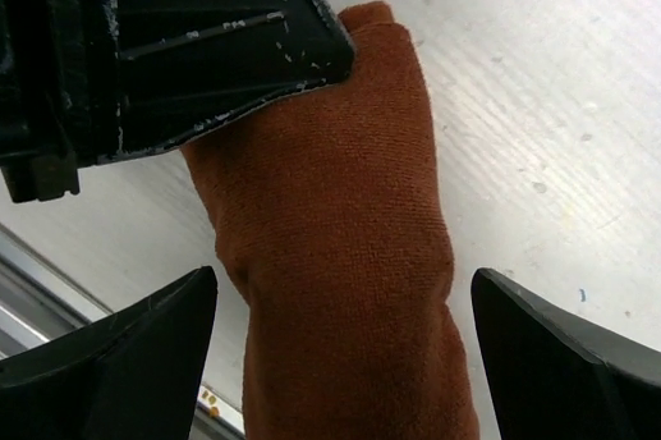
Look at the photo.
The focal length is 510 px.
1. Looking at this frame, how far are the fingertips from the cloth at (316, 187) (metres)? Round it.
0.03 m
